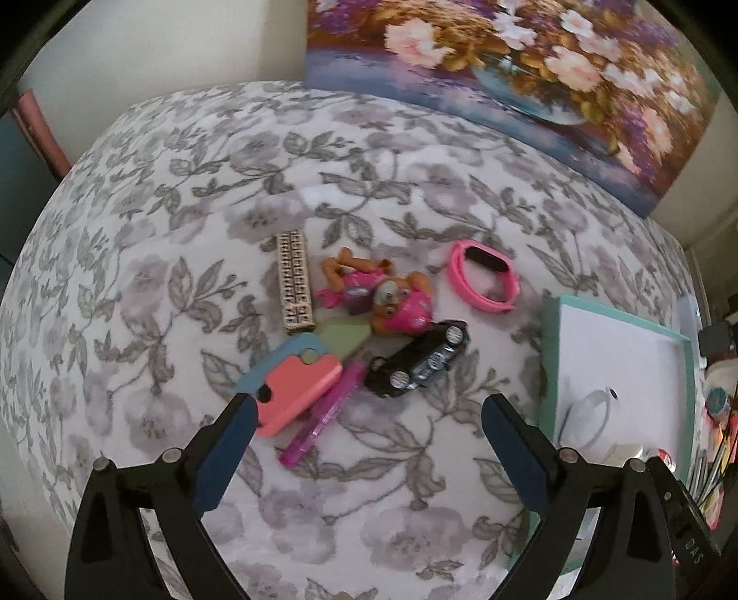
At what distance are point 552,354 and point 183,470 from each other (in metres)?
0.225

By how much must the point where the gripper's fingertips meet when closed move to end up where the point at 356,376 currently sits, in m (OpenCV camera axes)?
(-0.007, 0.002, 0.041)

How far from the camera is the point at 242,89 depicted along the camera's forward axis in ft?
1.042

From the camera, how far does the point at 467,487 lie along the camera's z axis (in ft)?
0.539

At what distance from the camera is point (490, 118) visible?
0.287 metres

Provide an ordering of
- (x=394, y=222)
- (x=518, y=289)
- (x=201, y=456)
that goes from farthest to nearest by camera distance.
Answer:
(x=394, y=222) > (x=518, y=289) > (x=201, y=456)

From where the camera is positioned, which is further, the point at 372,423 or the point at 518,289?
the point at 518,289

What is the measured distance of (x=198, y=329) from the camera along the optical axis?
0.190m

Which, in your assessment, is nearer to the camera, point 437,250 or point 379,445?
point 379,445

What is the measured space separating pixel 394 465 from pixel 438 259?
15.9cm

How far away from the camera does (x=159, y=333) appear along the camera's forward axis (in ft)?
0.610

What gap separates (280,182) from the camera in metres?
0.239

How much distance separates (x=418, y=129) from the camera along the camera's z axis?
0.921ft

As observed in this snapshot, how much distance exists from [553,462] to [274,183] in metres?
0.284

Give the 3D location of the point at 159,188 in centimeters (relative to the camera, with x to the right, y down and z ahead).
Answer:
(-24.3, -15.0, 23.8)

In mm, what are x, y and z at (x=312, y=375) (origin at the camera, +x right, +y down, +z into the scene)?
(-33, 36, 167)

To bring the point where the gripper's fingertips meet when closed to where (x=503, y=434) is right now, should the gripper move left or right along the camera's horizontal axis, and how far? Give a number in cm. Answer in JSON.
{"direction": "right", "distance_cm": 5.0}

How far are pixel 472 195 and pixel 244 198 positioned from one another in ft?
0.721

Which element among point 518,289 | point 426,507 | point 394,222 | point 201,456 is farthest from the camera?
point 394,222

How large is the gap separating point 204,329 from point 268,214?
111 mm

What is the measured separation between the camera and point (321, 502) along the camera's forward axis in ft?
0.515

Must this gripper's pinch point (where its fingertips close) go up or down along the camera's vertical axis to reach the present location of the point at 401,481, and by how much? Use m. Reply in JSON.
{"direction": "down", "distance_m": 0.075}

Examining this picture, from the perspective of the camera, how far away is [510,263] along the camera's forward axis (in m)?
0.206

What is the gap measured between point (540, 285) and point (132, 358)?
36.2cm

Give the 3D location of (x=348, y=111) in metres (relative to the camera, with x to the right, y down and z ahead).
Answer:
(-0.025, -0.258, 0.288)

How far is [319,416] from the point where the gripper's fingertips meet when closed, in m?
0.050
